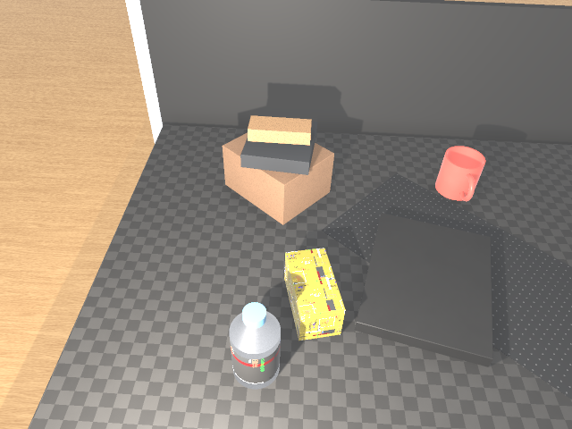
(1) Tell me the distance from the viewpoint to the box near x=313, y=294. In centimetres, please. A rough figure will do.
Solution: roughly 68 cm
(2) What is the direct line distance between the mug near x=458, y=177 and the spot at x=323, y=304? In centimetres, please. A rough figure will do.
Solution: roughly 43 cm
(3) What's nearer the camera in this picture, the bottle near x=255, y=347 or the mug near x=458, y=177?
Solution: the bottle
